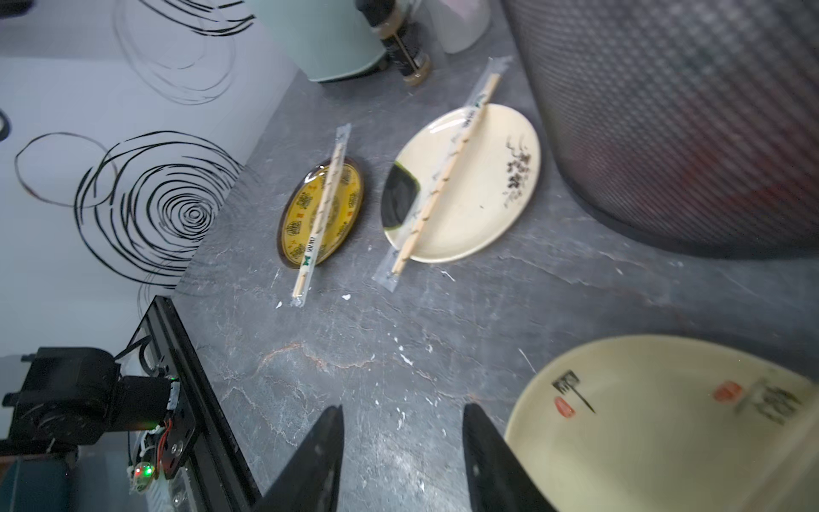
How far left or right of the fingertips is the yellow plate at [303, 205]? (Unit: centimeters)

left: 14.4 cm

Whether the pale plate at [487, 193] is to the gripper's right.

yes

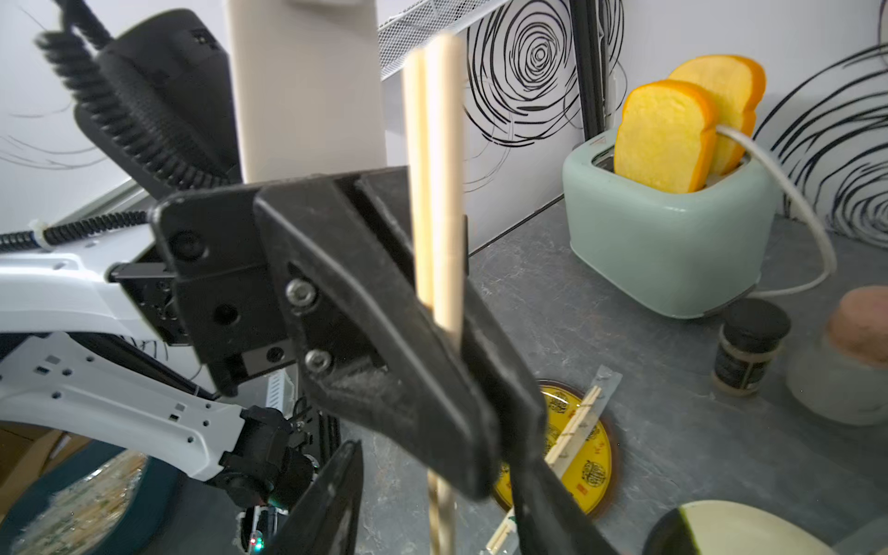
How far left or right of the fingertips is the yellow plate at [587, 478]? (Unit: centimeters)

right: 15.6 cm

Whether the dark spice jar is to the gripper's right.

yes

